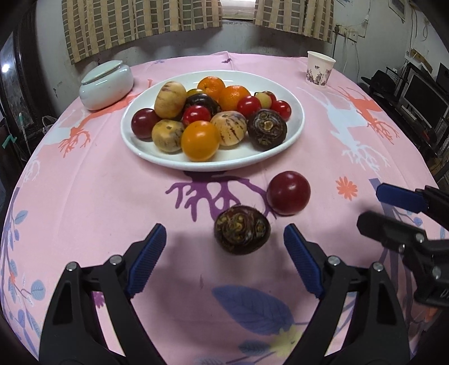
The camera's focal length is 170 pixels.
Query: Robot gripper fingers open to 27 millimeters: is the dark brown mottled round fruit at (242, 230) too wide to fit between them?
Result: yes
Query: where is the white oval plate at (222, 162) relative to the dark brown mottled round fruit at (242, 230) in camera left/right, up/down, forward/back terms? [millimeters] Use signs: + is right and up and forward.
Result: (-15, +52, +19)
